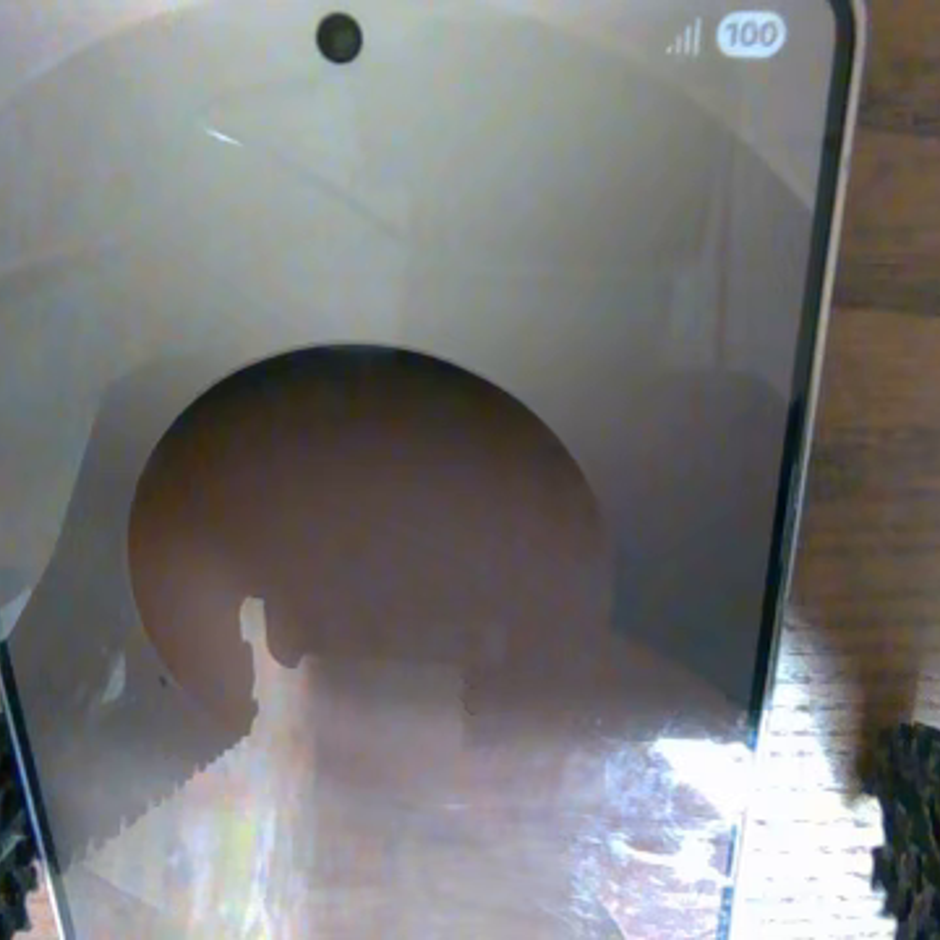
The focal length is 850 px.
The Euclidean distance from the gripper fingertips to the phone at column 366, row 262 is 5.8 cm.
